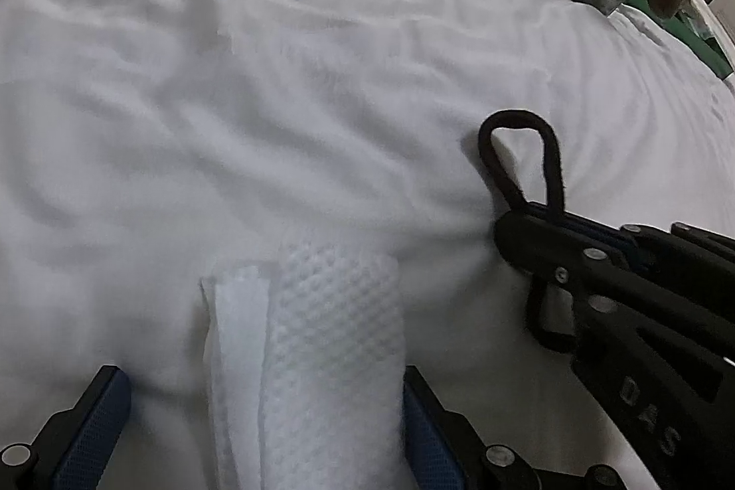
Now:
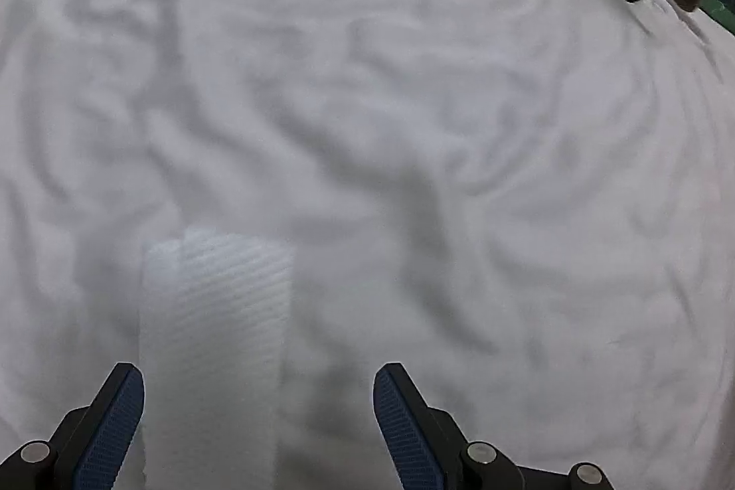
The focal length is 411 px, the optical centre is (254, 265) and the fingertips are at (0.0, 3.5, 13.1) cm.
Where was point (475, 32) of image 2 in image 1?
[511, 40]
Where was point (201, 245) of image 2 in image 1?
[302, 267]
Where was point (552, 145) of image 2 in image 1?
[592, 145]
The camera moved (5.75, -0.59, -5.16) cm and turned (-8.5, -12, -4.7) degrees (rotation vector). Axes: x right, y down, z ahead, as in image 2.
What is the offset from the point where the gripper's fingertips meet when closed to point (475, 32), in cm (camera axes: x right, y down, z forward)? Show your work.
Match in image 1: (511, 40)
Lens distortion: too large to triangulate
Estimated depth: about 15.7 cm
Right of the camera: about 10.9 cm
Down from the camera: about -11.5 cm
Offset = (right, down, depth) - fingertips = (10.9, -11.5, 15.7) - (0.0, 3.5, 13.1) = (10.9, -15.0, 2.6) cm
Would closing now pinch that exact spot? no
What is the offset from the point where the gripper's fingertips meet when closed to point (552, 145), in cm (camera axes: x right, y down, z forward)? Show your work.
Match in image 1: (592, 145)
Lens distortion: too large to triangulate
Estimated depth: about 14.9 cm
Right of the camera: about 14.0 cm
Down from the camera: about -5.6 cm
Offset = (right, down, depth) - fingertips = (14.0, -5.6, 14.9) - (0.0, 3.5, 13.1) = (14.0, -9.1, 1.8) cm
Would closing now pinch that exact spot? no
